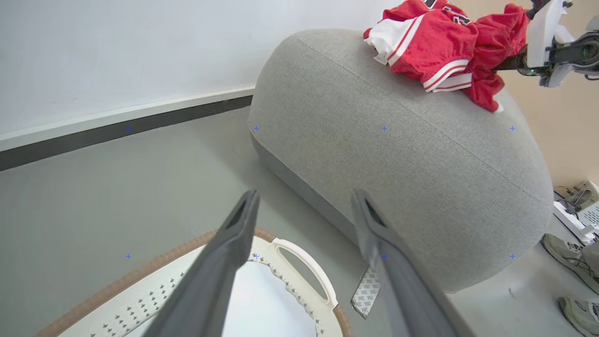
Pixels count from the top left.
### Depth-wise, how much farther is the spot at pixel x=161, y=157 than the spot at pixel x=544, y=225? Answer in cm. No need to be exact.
22 centimetres

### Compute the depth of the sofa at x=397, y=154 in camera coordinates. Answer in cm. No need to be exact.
35 centimetres

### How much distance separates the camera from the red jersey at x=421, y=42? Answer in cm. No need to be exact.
32 centimetres

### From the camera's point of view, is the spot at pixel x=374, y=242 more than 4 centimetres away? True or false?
true

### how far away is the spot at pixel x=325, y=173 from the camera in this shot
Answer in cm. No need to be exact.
43 centimetres

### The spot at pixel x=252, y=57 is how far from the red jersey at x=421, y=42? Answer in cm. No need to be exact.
51 centimetres

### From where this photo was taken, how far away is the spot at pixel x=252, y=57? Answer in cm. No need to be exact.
67 centimetres

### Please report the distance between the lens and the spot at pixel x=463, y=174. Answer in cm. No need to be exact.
32 centimetres

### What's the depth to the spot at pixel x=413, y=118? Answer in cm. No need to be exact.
34 centimetres

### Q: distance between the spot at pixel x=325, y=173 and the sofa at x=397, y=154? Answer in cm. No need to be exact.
13 centimetres

